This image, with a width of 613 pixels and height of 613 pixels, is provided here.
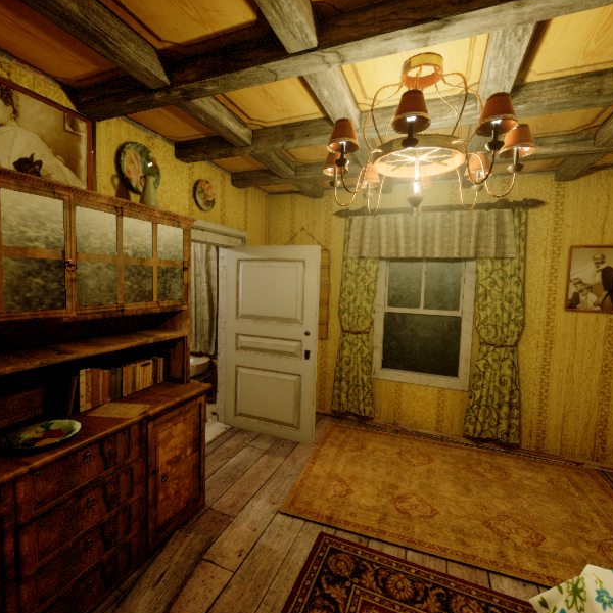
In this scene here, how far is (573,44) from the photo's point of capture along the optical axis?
1555 millimetres

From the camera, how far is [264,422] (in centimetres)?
369

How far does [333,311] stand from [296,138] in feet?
7.39

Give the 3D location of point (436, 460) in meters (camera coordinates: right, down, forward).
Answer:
(1.29, 1.53, 3.31)

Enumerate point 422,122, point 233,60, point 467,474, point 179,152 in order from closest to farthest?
point 422,122
point 233,60
point 179,152
point 467,474

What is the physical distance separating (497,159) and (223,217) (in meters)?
2.61

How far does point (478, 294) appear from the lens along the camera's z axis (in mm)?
3482

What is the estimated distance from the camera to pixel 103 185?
88.0 inches

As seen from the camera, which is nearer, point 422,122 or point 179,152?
point 422,122

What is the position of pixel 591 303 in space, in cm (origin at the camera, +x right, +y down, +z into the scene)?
(275, -3, 322)

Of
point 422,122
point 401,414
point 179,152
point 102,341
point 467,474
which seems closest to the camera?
point 422,122

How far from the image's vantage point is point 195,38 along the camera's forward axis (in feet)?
5.10

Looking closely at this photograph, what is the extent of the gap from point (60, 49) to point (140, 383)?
1989mm

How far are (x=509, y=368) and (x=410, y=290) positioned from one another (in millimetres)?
1286

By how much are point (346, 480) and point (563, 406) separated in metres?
2.34

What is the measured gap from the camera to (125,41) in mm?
1481

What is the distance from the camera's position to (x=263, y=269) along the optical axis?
355cm

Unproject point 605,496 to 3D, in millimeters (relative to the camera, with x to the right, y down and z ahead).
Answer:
(2537, 1608, 2857)

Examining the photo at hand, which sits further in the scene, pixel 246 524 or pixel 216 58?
pixel 246 524

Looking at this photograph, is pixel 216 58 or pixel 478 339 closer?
pixel 216 58

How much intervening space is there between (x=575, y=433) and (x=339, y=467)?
2400 mm

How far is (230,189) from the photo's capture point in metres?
3.60

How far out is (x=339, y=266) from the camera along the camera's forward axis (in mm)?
4114
